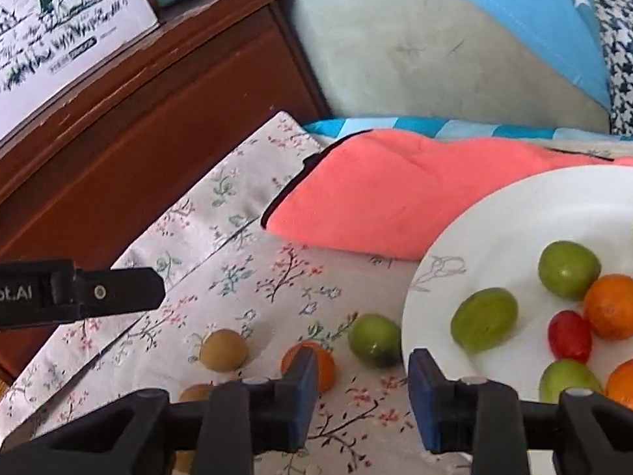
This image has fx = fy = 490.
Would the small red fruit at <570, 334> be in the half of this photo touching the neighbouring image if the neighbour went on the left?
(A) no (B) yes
A

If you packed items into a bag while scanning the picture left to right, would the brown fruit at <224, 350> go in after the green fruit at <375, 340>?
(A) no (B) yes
A

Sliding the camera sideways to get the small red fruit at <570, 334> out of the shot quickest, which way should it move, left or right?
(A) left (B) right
A

